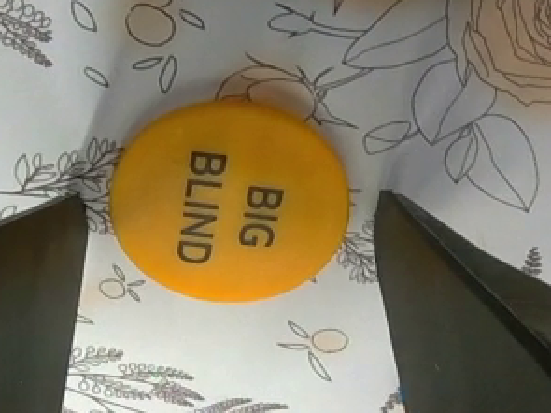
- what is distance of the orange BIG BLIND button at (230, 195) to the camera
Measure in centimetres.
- 14.6 centimetres.
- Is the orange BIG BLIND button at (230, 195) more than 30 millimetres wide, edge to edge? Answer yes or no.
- Yes.
